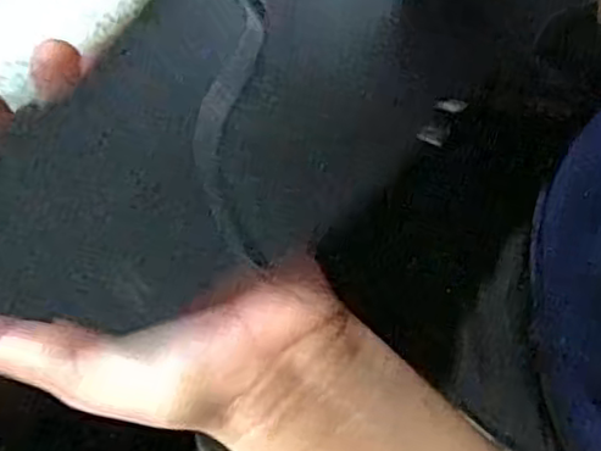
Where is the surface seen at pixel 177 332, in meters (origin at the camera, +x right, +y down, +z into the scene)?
(-0.036, 0.032, 0.249)

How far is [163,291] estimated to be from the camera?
9.64 inches

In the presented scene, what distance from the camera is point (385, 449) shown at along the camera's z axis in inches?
9.97

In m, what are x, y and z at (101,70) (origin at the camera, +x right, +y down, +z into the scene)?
(-0.054, -0.044, 0.221)

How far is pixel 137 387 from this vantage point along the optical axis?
24.6cm

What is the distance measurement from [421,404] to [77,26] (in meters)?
0.182

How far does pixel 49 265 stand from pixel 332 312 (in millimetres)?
85

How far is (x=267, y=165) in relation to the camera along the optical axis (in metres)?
0.235

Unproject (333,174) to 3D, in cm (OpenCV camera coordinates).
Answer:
(1.1, -1.6, 24.6)

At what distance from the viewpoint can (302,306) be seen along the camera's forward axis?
0.252 m

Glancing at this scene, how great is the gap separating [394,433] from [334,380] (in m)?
0.027

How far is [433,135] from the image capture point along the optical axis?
239 millimetres

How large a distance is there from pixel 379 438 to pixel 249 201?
0.087 meters

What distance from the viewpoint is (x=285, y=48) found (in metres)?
0.219

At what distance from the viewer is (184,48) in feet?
0.718

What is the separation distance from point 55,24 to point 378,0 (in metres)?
0.133

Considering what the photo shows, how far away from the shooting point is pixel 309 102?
0.760 feet
